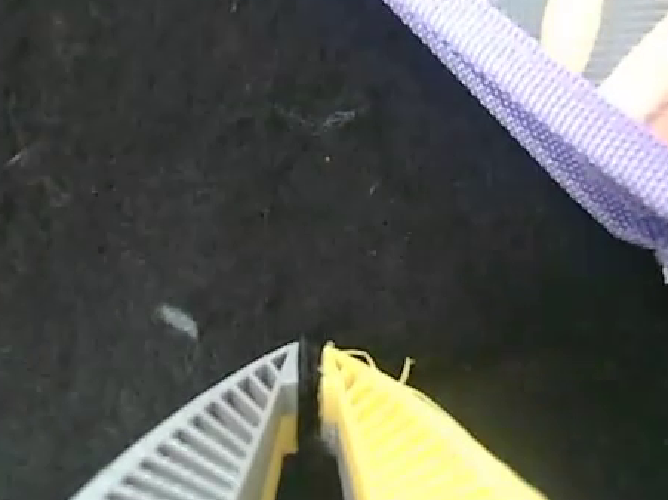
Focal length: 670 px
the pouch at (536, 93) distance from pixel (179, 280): 8.3 cm.
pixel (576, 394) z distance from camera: 14.5 cm.
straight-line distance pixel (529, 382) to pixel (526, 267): 2.5 cm.
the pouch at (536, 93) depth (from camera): 13.0 cm.
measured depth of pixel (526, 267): 14.6 cm.
